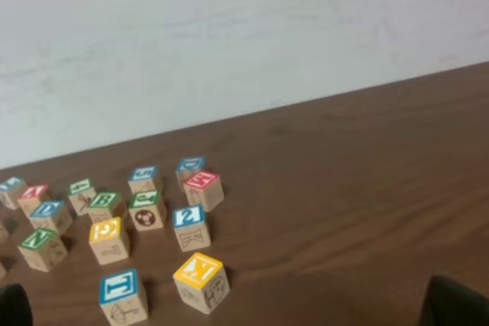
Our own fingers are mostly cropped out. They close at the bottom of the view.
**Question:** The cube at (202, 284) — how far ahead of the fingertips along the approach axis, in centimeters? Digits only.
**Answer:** 15.7

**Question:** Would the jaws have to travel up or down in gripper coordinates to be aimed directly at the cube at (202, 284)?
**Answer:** down

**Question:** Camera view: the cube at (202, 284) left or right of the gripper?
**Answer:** left

